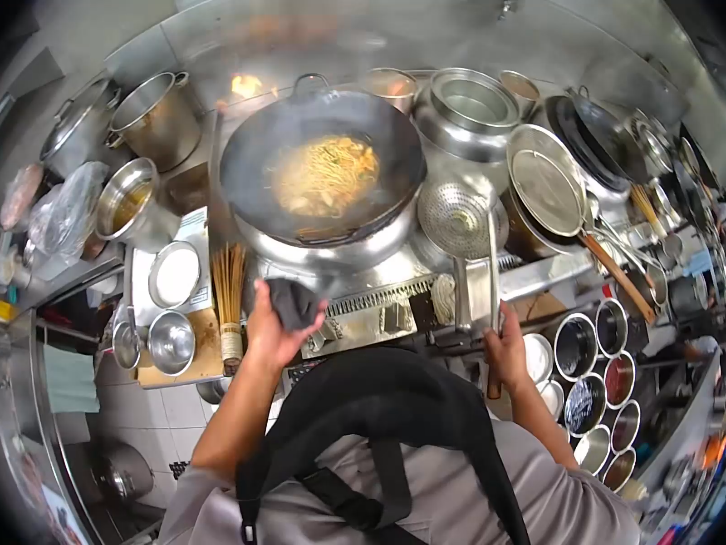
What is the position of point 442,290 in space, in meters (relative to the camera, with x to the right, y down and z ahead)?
(0.163, 0.038, 0.558)

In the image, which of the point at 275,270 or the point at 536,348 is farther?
the point at 275,270

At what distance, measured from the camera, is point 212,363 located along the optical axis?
0.551m

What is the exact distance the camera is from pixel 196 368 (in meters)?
0.551

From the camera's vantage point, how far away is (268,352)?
369mm

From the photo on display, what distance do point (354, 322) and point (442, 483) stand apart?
0.440m

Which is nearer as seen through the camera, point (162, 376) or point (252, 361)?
point (252, 361)

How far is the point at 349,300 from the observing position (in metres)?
0.672

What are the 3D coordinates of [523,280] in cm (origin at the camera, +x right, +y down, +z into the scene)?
(42.6, 2.1, 64.8)

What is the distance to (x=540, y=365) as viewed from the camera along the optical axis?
51.8 cm

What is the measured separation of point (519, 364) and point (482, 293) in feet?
0.700

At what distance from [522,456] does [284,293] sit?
36.7 cm

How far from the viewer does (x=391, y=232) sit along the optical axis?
2.133ft

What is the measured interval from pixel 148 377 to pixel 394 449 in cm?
69.1

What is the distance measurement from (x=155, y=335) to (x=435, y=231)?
74.5 cm

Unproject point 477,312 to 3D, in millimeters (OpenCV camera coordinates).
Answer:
(253, 87, 571)

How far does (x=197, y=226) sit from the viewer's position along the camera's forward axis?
0.649 m

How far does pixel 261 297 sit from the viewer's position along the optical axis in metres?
0.392

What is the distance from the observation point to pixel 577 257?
642 mm

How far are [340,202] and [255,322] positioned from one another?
326mm
